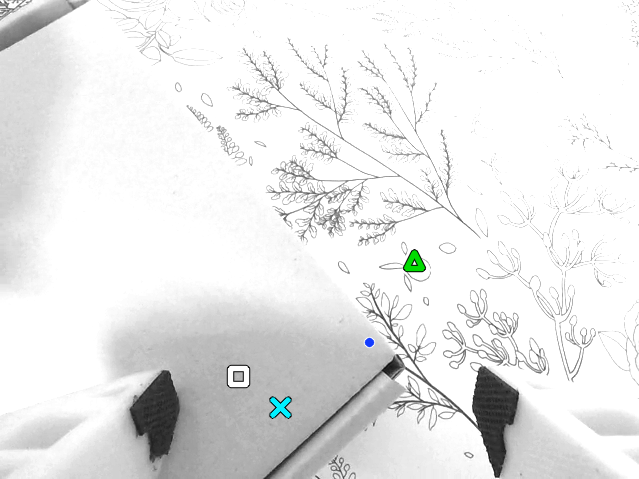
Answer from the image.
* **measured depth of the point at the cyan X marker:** 10cm
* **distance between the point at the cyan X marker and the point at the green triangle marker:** 7cm
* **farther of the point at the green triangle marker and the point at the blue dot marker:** the point at the green triangle marker
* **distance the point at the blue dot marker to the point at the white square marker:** 3cm
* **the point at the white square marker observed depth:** 10cm
